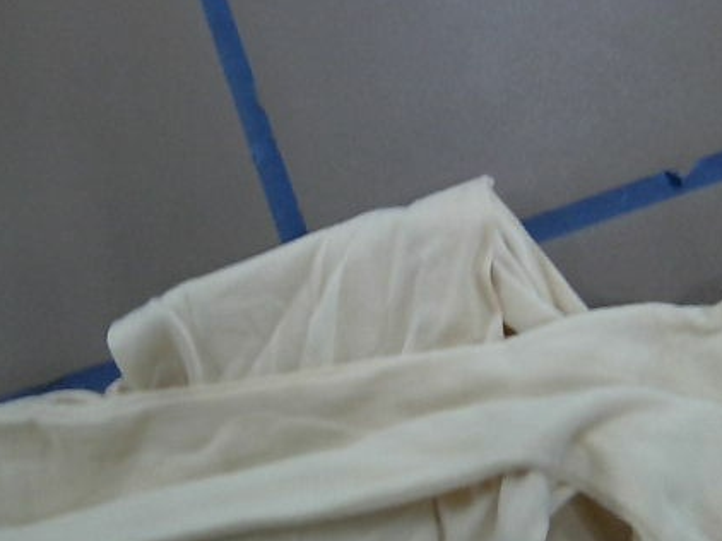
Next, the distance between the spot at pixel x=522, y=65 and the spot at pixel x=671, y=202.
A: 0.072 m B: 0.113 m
A
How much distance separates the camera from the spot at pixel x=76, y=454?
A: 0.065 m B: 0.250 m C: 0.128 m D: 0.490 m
B
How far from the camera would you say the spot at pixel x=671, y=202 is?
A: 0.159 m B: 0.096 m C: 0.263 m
C
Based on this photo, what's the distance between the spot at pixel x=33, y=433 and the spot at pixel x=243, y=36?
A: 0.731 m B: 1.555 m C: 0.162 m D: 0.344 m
C
